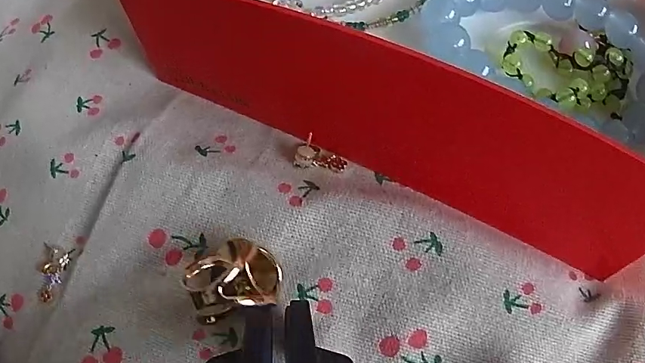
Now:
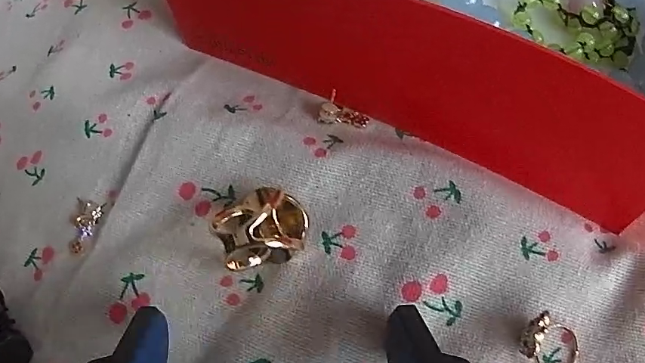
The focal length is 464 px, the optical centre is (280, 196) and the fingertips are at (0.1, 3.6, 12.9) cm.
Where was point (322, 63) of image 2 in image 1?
[299, 103]
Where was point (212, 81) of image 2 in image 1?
[183, 119]
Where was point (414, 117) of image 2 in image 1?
[394, 162]
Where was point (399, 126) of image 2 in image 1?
[379, 171]
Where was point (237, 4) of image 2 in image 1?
[209, 43]
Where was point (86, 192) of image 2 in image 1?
[53, 237]
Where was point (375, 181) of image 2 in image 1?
[353, 232]
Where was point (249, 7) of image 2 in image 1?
[221, 46]
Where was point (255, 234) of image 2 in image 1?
[226, 291]
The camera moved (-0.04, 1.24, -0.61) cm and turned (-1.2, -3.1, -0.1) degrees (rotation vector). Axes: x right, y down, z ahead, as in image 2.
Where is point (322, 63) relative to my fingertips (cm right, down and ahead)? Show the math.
Same point in image 1: (299, 103)
Lens distortion: too large to triangulate
Depth by eye ≈ 14.3 cm
Right of the camera = (x - centre x) * depth / focal length = (322 - 280) * 14.3 / 464 = 1.3 cm
Down from the camera = (y - centre y) * depth / focal length = (63 - 196) * 14.3 / 464 = -4.1 cm
From the fingertips = (right, down, depth) - fingertips = (1.3, -4.1, 14.3) - (0.1, 3.6, 12.9) = (1.2, -7.7, 1.4) cm
Between the fingers? no
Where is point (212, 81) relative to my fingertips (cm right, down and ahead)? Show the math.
Same point in image 1: (183, 119)
Lens distortion: small
With the camera's turn undone = (183, 119) rotated by (1.2, 3.1, 0.1) degrees = (209, 110)
Shift in y = 110 - 81 = 29 px
Pixels from centre = 110 - 196 = -86 px
Depth = (focal length * move down - pixels from centre * move ahead) / shift = (464 * 1.24 - (-86) * (-0.61)) / 29 = (575.36 - 52.46) / 29 = 522.9 / 29 = 18.0 cm
Right of the camera ≈ -2.7 cm
Down from the camera ≈ -4.6 cm
From the fingertips = (right, down, depth) - fingertips = (-2.7, -4.6, 18.0) - (0.1, 3.6, 12.9) = (-2.8, -8.2, 5.1) cm
Between the fingers? no
